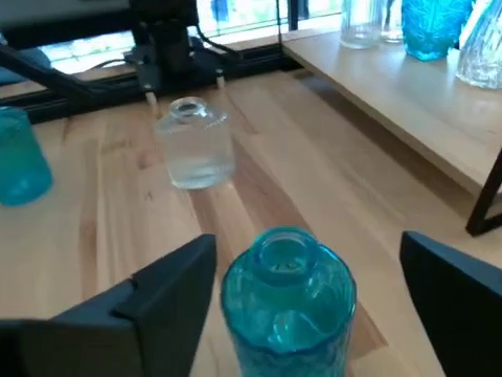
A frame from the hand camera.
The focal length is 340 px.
how far left right up down to get on the teal vase
(Unit: mm)
7 millimetres left; 34 millimetres down
Tell me how far into the scene the teal vase sits, measured from the camera. (Unit: mm)
137 millimetres
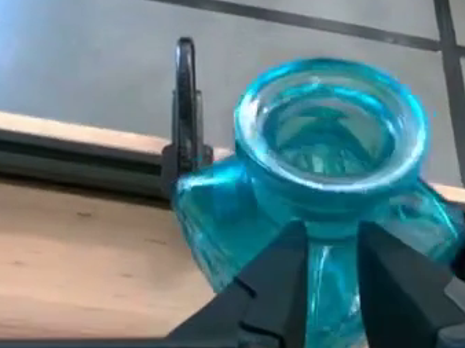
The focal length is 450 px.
how far left right up down to get on the teal vase near x=312, y=194
(Unit: mm)
5 millimetres left; 15 millimetres up
Tell me how far into the scene the black frame rail near x=6, y=154 sits, measured from the camera. (Unit: mm)
217 millimetres
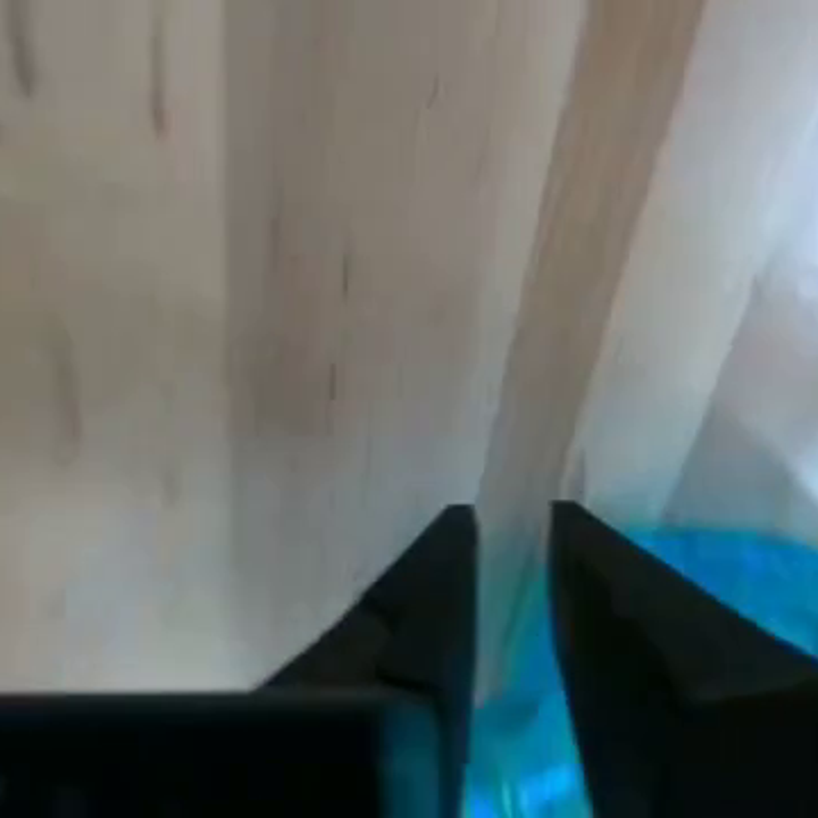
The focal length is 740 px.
how far left right up down to get on the teal vase near x=803, y=601
(Unit: mm)
60 millimetres right; 31 millimetres down
Tell me how far into the scene the teal vase near x=803, y=601 sits, measured from the camera. (Unit: mm)
145 millimetres
